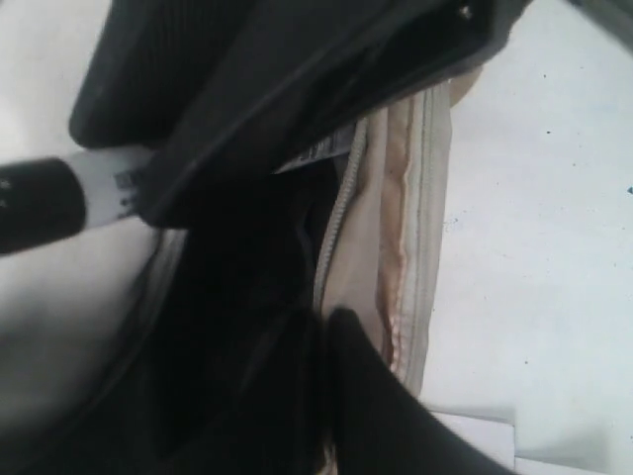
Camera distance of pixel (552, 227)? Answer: about 271 millimetres
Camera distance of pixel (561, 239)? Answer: about 268 millimetres
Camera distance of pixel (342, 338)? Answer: about 99 millimetres
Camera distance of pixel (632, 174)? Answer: about 283 millimetres
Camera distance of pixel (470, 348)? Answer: about 244 millimetres
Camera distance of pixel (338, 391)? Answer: about 91 millimetres
